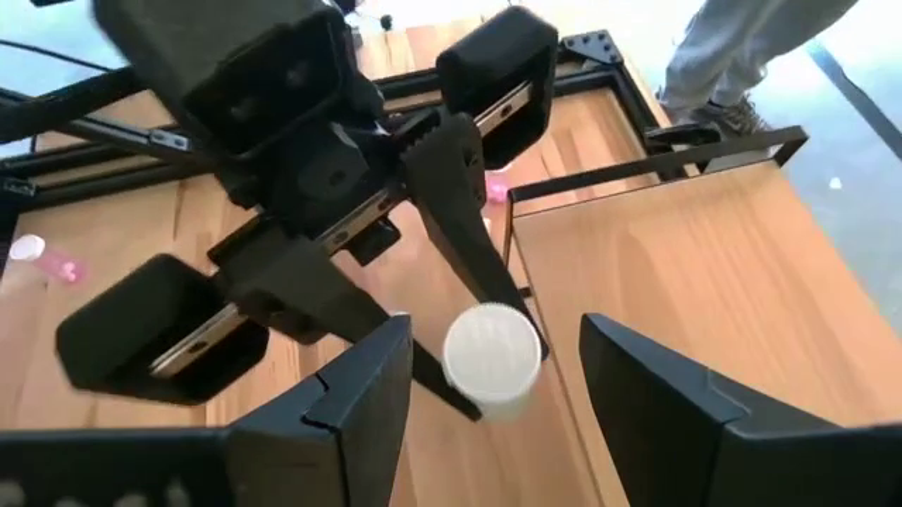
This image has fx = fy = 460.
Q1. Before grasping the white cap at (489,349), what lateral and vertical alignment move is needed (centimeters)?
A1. Jog 0.3 centimeters left and 1.0 centimeters down.

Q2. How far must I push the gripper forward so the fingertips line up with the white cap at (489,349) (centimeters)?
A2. 0.7 centimeters.

